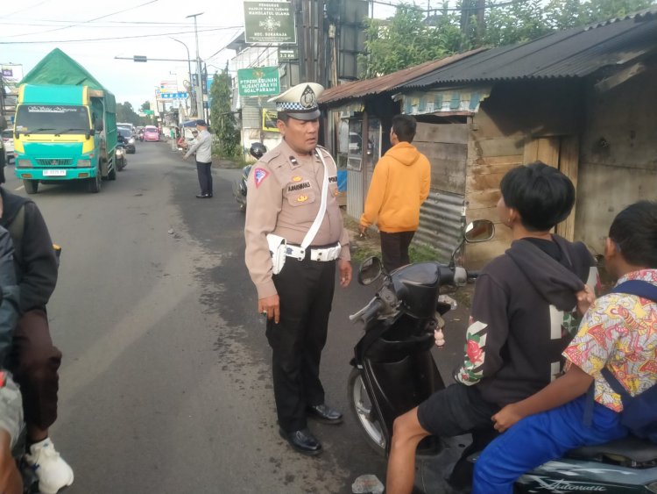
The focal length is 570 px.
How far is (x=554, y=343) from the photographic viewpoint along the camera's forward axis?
1.99 m

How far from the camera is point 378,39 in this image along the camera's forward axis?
13.3 metres

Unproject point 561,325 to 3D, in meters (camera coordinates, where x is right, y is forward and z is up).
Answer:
(0.82, 1.98, -0.28)

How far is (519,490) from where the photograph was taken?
2021 millimetres

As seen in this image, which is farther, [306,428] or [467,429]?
[306,428]

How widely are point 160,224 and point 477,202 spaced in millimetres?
5909

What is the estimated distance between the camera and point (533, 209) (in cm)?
192

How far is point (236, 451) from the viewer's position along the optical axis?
320 cm

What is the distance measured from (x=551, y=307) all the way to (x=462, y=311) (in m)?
3.62

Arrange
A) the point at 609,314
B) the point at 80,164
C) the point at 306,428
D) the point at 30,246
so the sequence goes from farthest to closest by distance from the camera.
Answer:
the point at 80,164, the point at 306,428, the point at 30,246, the point at 609,314

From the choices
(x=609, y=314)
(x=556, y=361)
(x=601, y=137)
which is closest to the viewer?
(x=609, y=314)

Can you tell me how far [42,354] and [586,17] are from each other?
11.7 metres

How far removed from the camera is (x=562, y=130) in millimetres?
6797

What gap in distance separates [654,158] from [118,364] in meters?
5.75

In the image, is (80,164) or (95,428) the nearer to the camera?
(95,428)

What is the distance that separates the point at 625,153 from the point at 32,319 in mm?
6294

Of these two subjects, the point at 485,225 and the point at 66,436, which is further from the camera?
the point at 66,436

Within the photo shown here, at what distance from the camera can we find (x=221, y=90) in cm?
2762

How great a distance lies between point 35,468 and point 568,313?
2.28 meters

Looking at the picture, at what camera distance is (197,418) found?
355 cm

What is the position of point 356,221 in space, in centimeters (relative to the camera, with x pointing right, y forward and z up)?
(51, 1048, 47)

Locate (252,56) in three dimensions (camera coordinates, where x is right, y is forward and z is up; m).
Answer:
(-3.93, 29.41, 9.87)

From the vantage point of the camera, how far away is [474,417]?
214 centimetres
